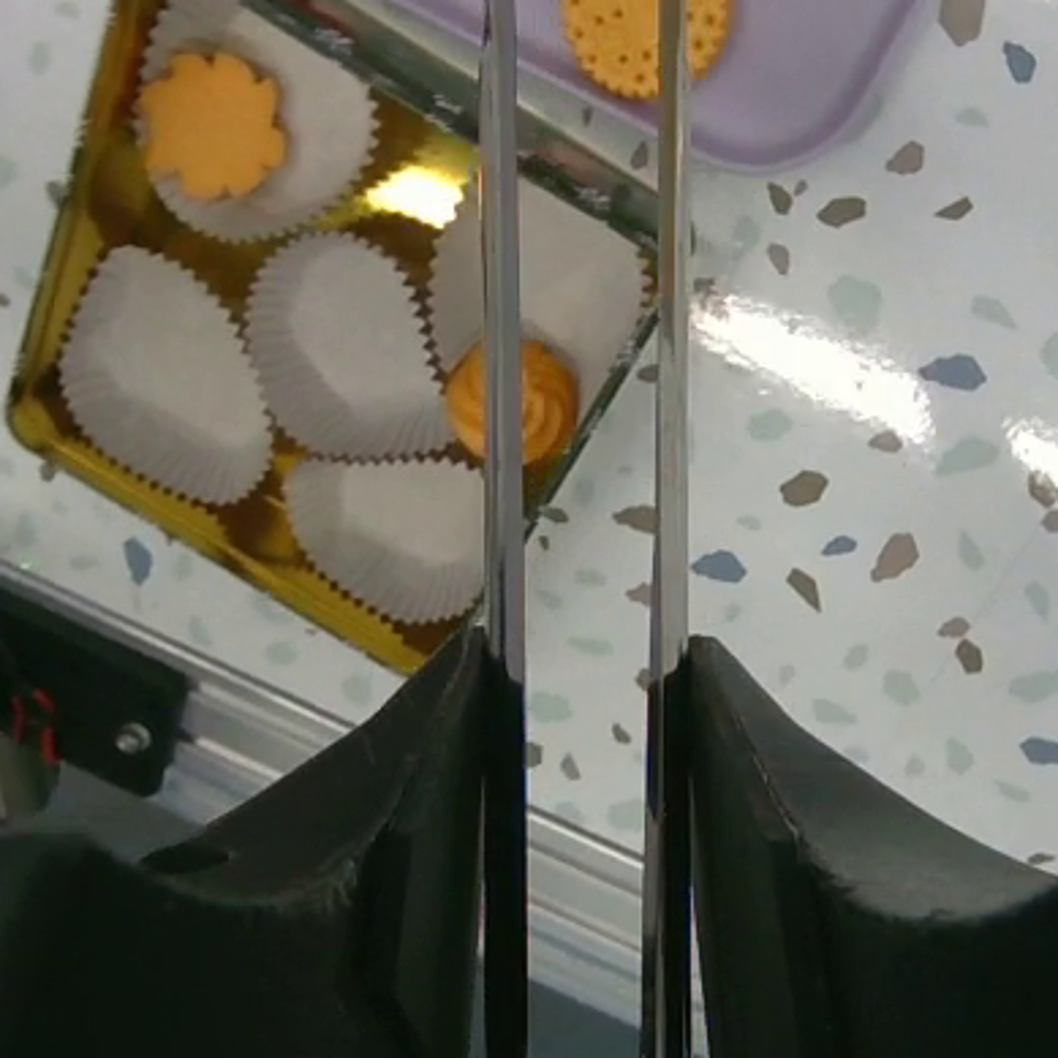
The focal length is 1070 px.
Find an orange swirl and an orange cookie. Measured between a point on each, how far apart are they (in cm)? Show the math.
Orange swirl: at (550, 384), depth ≈ 33.3 cm
Orange cookie: at (210, 107), depth ≈ 32.3 cm
Gap across the image ≈ 13.2 cm
Depth gap = 33.3 - 32.3 = 1.0 cm
Total distance = sqrt(gap across the image^2 + depth gap^2) = sqrt(13.2^2 + 1.0^2) = 13.2 cm
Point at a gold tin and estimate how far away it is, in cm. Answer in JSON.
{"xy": [428, 104], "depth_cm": 28.2}
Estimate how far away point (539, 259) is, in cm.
33.2
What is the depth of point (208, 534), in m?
0.37
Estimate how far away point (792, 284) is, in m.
0.33
